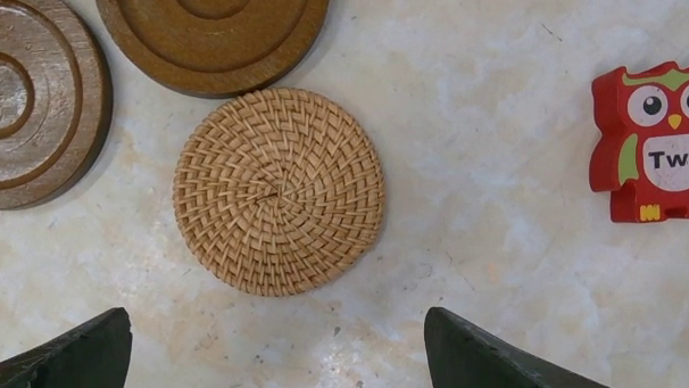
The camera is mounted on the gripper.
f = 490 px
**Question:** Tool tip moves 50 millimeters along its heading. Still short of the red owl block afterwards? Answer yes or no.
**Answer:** yes

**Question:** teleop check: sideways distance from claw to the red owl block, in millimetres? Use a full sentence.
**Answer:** The horizontal offset in the image from the tool tip to the red owl block is 170 millimeters to the right.

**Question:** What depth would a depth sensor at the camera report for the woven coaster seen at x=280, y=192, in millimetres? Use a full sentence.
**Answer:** Relative to the camera, the woven coaster sits at a depth of 234 millimeters.

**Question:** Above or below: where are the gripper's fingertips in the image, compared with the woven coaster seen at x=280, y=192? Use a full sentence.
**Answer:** The gripper's fingertips appear below the woven coaster seen at x=280, y=192 in the image.

